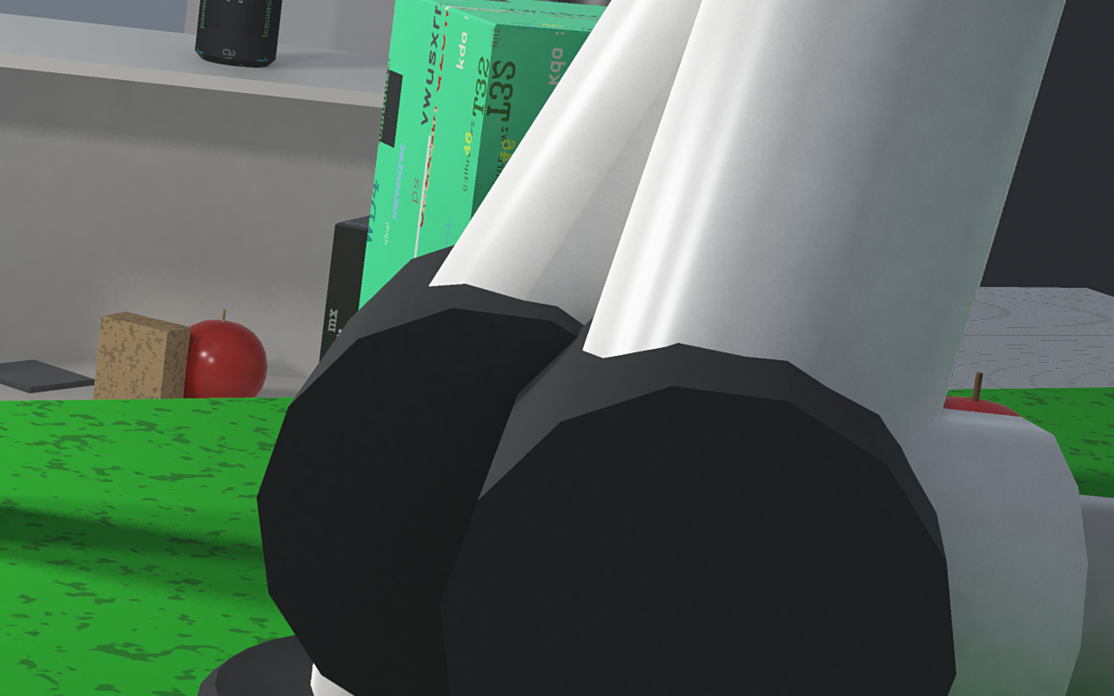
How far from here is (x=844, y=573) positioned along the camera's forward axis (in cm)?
62.2

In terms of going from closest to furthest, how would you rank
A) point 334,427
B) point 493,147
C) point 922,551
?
point 922,551
point 334,427
point 493,147

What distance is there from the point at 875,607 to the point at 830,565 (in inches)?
0.47

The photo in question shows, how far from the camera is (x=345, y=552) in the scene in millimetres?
731

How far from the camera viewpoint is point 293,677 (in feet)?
2.619

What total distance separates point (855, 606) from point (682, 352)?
6.5cm

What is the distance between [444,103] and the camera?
33.84 inches

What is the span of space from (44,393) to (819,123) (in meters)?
1.987

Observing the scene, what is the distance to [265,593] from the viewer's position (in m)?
0.989

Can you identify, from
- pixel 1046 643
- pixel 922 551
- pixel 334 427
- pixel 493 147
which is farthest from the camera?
pixel 493 147

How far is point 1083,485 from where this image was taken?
1.285 meters

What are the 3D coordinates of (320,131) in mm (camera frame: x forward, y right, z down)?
(2732, -200, -183)

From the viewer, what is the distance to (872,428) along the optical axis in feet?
2.108

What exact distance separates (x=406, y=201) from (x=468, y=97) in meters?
0.047

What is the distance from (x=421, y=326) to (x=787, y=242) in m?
0.098

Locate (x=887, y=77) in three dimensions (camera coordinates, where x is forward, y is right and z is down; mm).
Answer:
(676, 69, -57)

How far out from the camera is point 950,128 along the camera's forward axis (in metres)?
0.679

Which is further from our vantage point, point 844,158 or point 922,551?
point 844,158

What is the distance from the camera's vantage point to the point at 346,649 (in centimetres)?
73.6

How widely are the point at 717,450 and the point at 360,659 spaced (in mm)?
149

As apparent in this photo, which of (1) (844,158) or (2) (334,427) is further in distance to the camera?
(2) (334,427)

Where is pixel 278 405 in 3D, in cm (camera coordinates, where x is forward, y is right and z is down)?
(123.9, -10.7, 2.2)
